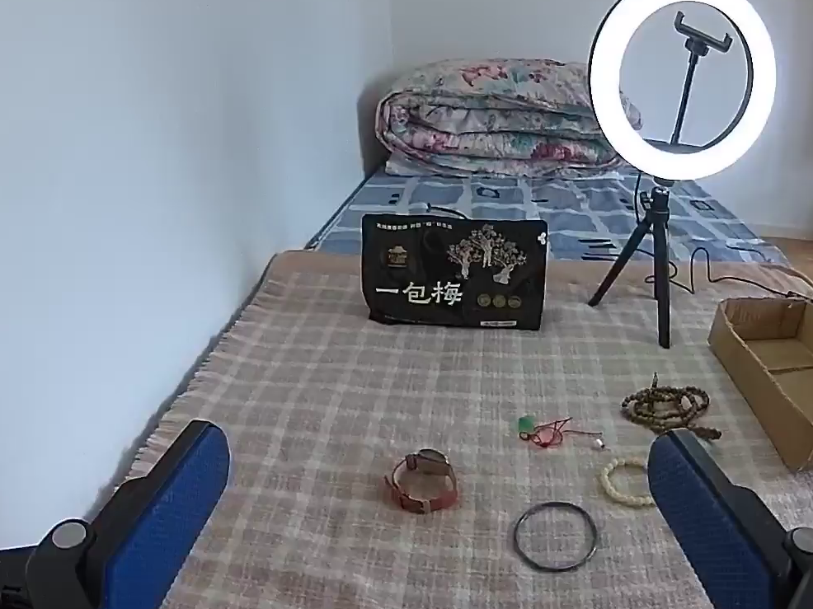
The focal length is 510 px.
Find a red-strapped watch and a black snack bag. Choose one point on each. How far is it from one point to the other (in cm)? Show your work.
Red-strapped watch: at (425, 482), depth ≈ 42.5 cm
Black snack bag: at (454, 284), depth ≈ 65.2 cm
Difference in the image plane ≈ 17.7 cm
Depth difference = 65.2 − 42.5 = 22.7 cm
Distance = √(difference in the image plane² + depth difference²) = √(17.7² + 22.7²) = 28.8 cm
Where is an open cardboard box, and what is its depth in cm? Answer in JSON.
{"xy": [807, 383], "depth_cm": 50.1}
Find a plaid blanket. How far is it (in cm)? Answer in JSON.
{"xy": [350, 391], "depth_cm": 54.6}
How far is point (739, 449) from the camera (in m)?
0.433
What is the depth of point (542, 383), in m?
0.558
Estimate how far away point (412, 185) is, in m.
1.347
